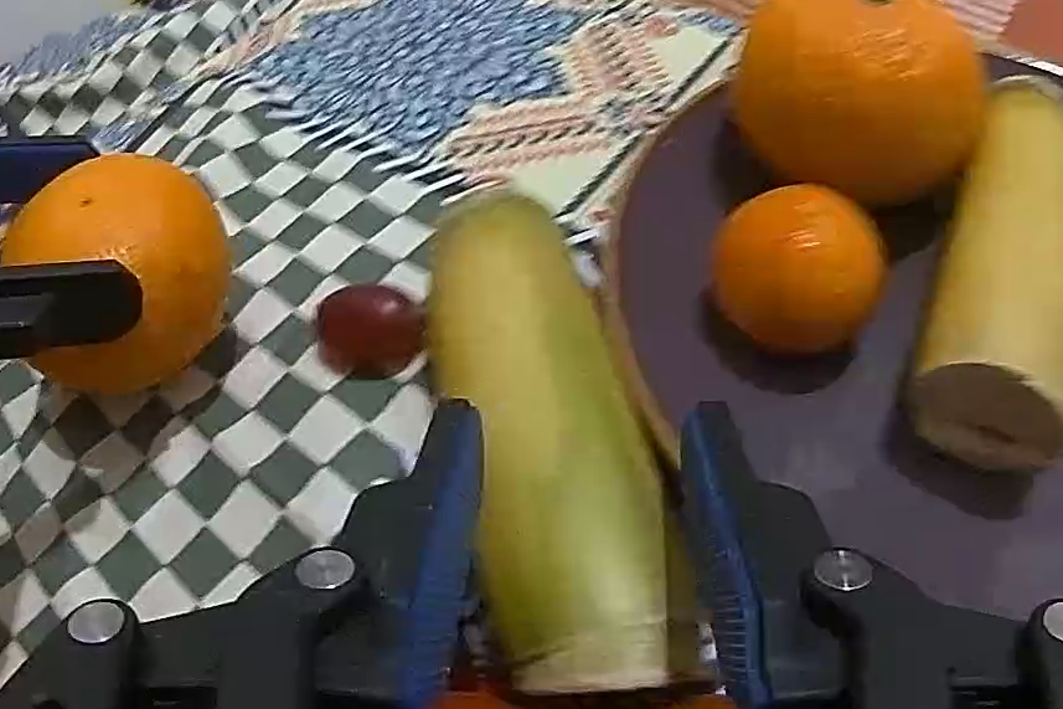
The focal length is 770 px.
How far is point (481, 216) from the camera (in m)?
0.167
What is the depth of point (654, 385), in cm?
14.6
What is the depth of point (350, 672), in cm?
6.3
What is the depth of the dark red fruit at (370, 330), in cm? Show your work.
Physical size ≈ 2.2 cm
Endpoints: (370, 284), (370, 375)
Size in the image = 375 - 284 = 91 px
Depth = focal length · physical size / size in the image = 770 · 2.2 / 91 = 18.6 cm
